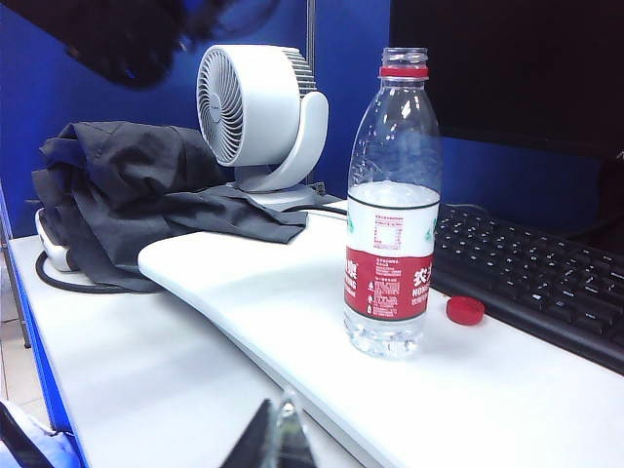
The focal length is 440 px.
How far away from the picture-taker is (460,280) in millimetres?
442

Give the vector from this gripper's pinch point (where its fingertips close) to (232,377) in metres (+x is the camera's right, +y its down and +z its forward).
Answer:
(-0.067, 0.093, 0.302)

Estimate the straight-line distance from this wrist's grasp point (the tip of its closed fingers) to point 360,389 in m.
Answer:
0.235

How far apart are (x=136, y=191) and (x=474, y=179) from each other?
486 millimetres

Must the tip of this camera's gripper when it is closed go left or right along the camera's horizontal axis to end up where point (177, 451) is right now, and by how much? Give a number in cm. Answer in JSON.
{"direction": "left", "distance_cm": 9.2}

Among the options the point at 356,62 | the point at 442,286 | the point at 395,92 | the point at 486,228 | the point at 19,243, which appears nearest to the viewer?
the point at 395,92

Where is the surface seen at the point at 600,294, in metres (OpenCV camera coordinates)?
(0.246, 0.054, 0.388)

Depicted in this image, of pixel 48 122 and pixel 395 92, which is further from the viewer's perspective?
pixel 48 122

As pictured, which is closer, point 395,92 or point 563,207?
point 395,92

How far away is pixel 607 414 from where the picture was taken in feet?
0.968

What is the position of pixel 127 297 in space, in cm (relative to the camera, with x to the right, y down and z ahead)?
(-22.9, 7.8, 53.5)

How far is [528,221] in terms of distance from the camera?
62.5 cm

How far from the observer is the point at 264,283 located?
1.524 feet

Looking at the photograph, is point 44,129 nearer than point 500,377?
No

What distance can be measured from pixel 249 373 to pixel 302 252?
7.03 inches

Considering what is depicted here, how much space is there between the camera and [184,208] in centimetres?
60.3

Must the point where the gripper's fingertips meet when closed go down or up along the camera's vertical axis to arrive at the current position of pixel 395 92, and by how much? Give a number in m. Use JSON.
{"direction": "up", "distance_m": 0.128}

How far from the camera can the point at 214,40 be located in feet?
2.701

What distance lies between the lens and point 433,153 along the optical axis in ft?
0.970

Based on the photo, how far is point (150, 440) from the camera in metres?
0.332

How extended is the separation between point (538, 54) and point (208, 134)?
1.770 ft

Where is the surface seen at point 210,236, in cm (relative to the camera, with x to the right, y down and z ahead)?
(-14.1, 0.5, 58.3)

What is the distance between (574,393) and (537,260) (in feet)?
0.546

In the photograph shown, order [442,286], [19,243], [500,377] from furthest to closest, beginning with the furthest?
[19,243], [442,286], [500,377]

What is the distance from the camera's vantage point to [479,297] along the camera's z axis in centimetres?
41.8

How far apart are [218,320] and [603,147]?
394 millimetres

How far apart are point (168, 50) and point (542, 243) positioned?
0.672 meters
